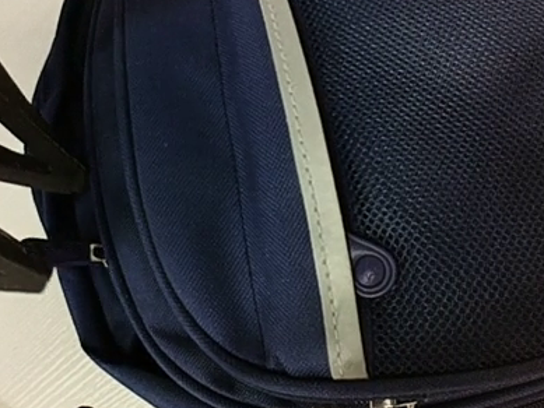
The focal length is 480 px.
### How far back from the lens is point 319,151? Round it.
Maybe 13 cm.

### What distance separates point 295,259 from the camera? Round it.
It's 13 cm away.

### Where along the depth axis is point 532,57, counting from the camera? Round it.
About 12 cm.

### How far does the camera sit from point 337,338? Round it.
Roughly 12 cm from the viewpoint.

